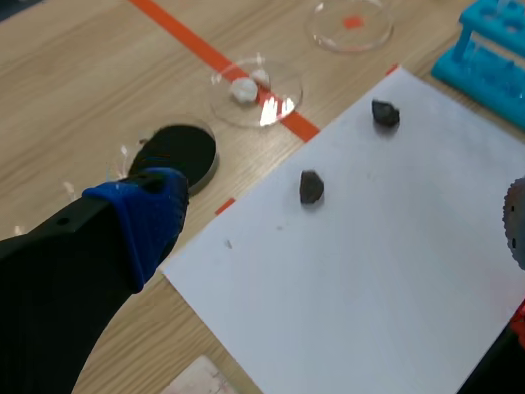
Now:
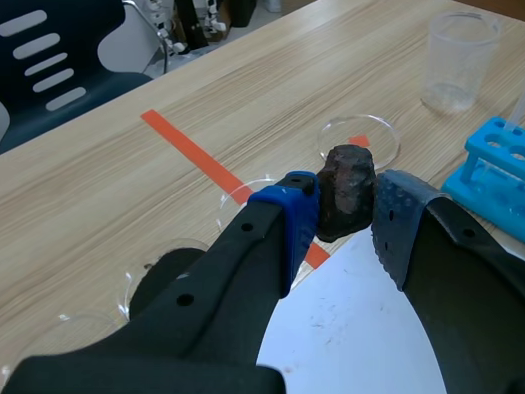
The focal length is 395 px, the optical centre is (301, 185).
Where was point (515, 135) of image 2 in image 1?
[510, 8]
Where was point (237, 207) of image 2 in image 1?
[228, 85]
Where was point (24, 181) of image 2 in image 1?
[7, 61]
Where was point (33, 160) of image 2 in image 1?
[13, 40]
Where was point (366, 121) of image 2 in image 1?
[360, 2]
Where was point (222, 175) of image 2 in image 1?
[212, 55]
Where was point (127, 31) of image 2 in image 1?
out of view
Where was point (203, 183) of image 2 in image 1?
[193, 63]
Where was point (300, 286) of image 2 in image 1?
[291, 158]
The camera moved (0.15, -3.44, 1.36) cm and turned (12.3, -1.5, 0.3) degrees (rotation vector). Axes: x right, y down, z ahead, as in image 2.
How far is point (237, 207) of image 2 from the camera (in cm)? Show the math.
In image 1: (228, 85)
Lens distortion: small
Without the rotation = (228, 85) rotated by (-12.3, 1.5, -0.3) degrees = (240, 172)
Parallax in y = 172 − 207 = -35 px
Pixels from centre = 172 − 185 = -13 px
Depth = (focal length × move down − pixels from centre × move ahead) ÷ parallax = (395 × (-3.44) − (-13) × 1.36) ÷ (-35) = (-1358.8 − (-17.68)) ÷ (-35) = -1341.12 ÷ (-35) = 38.3 cm
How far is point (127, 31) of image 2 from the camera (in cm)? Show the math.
In image 1: out of view, so can't triangulate
Estimated depth ≈ 159.8 cm
